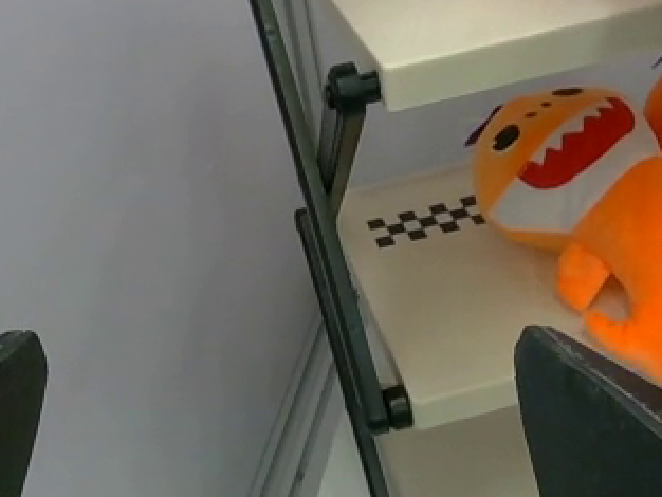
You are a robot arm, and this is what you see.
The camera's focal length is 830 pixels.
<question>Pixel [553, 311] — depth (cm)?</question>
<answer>51.4 centimeters</answer>
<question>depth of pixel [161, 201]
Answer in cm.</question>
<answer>60.9 centimeters</answer>
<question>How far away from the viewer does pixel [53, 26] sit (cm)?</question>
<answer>47.6 centimeters</answer>
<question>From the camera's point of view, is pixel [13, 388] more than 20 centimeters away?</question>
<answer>No</answer>
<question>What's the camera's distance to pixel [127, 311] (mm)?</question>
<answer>562 millimeters</answer>
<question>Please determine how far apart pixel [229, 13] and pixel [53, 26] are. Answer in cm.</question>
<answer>27.1 centimeters</answer>
